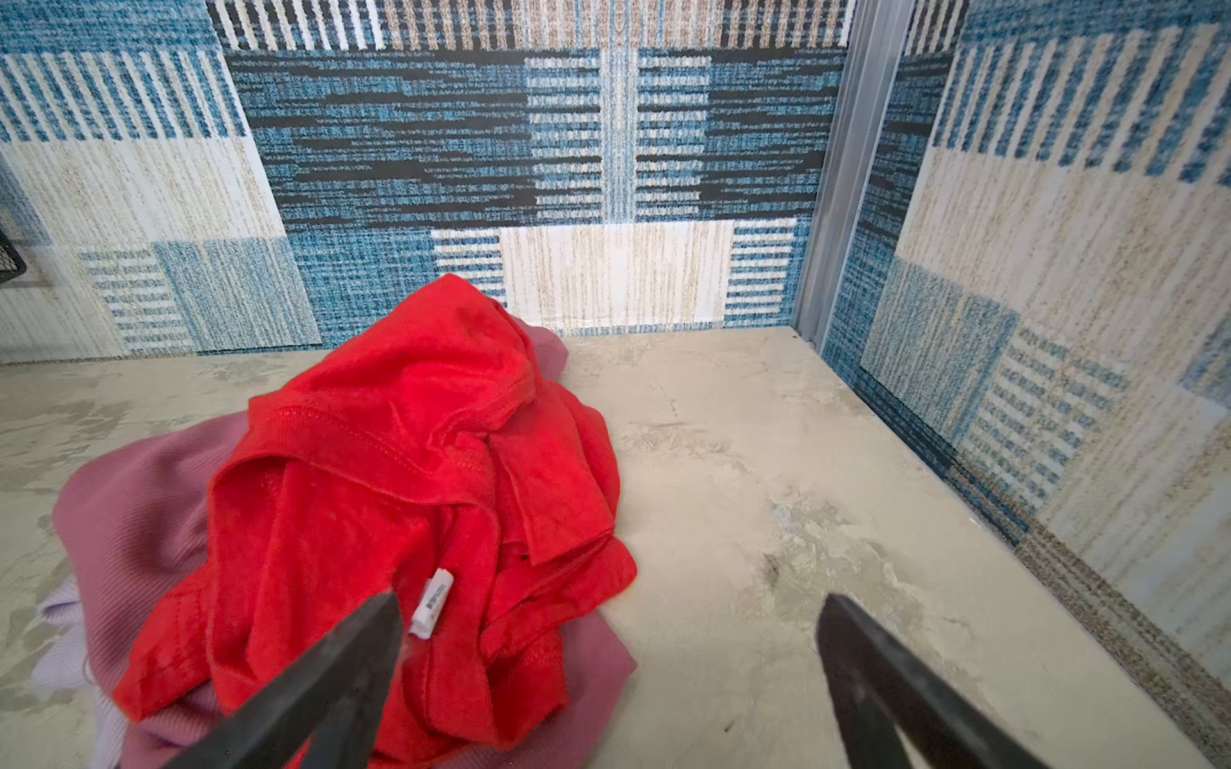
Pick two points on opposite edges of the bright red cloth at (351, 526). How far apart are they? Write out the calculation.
True span: about 14.3 cm
Edges: (225, 465), (558, 626)
Span in the image = sqrt((558 - 225)^2 + (626 - 465)^2) = 370 px
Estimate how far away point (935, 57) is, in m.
0.343
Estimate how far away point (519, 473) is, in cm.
21.4
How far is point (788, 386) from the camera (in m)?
0.395
